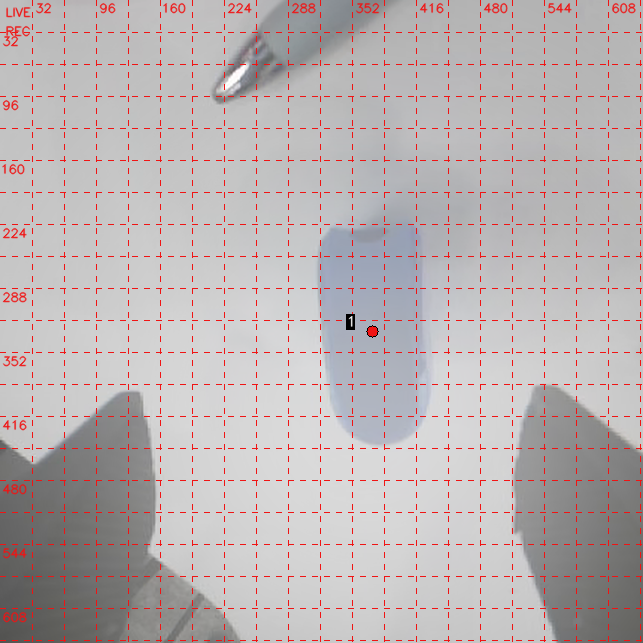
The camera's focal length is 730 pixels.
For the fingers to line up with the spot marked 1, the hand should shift 0.8 centimetres right.
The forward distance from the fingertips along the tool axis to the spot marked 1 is 1.6 centimetres.
